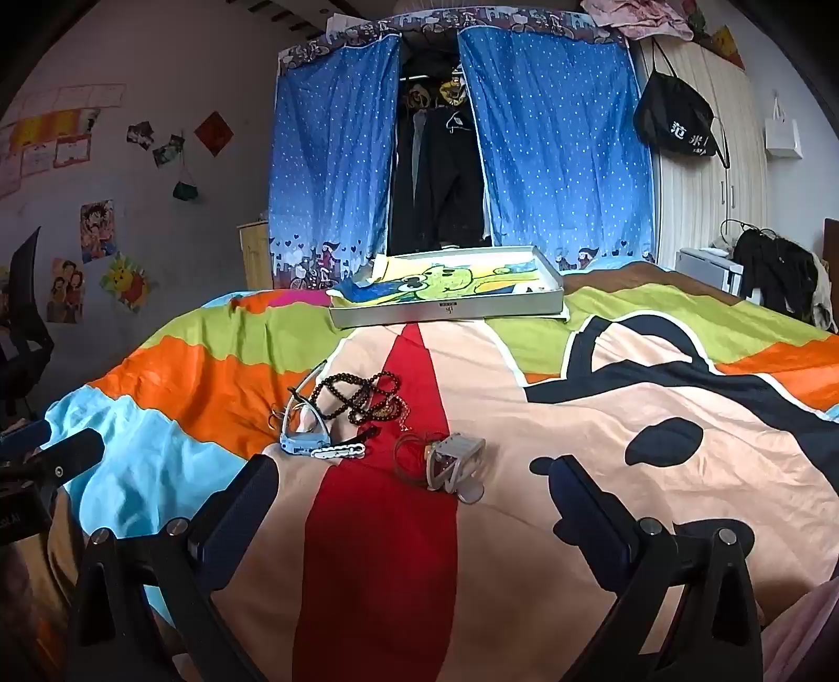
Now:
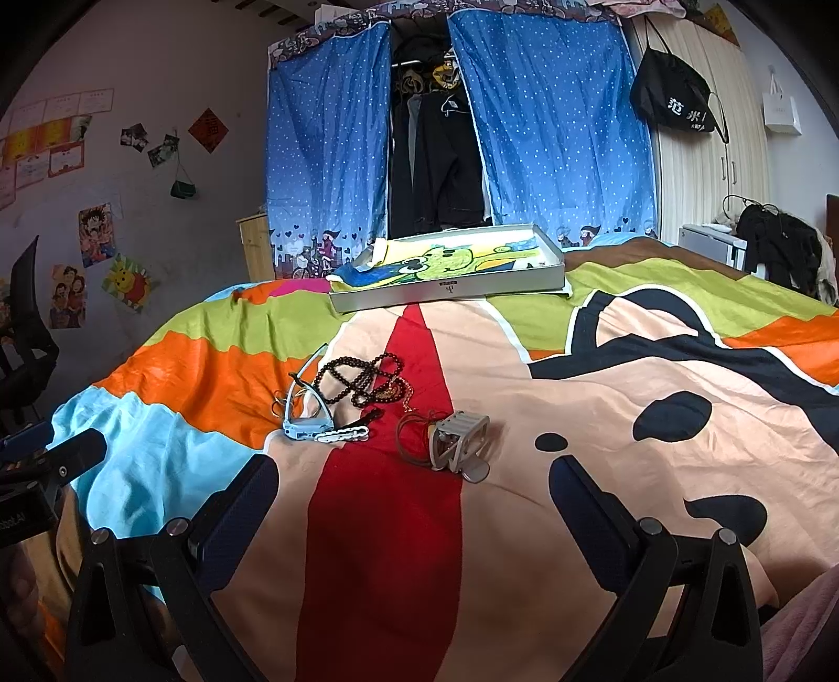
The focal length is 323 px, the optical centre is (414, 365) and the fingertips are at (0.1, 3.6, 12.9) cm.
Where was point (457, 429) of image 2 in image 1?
[454, 451]
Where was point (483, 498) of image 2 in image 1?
[478, 519]
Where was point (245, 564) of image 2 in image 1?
[243, 569]
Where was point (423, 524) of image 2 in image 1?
[419, 543]
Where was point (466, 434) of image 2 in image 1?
[463, 456]
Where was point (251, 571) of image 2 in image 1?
[248, 583]
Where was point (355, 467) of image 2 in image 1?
[352, 484]
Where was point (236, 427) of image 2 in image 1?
[232, 438]
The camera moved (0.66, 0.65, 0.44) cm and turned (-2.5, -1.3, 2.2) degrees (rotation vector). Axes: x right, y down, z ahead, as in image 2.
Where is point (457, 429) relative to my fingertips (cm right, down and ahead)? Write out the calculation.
In image 1: (454, 451)
Lens distortion: small
With the camera's turn undone = (454, 451) rotated by (2.5, 1.3, -2.2) degrees = (464, 435)
Disparity in x = 464 − 457 = 7 px, too small to triangulate
Depth ≈ 25.8 cm
Right of the camera ≈ 3.6 cm
Down from the camera ≈ 5.2 cm
From the fingertips = (right, down, depth) − fingertips = (3.6, 5.2, 25.8) − (0.1, 3.6, 12.9) = (3.5, 1.6, 12.9) cm
Would the fingertips close on that exact spot? no
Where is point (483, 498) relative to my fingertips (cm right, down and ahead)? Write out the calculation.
In image 1: (478, 519)
Lens distortion: small
With the camera's turn undone = (478, 519) rotated by (2.5, 1.3, -2.2) degrees = (490, 500)
Disparity in x = 490 − 483 = 7 px, too small to triangulate
Depth ≈ 21.5 cm
Right of the camera ≈ 5.0 cm
Down from the camera ≈ 9.6 cm
From the fingertips = (right, down, depth) − fingertips = (5.0, 9.6, 21.5) − (0.1, 3.6, 12.9) = (4.9, 6.0, 8.6) cm
Would the fingertips close on that exact spot? no
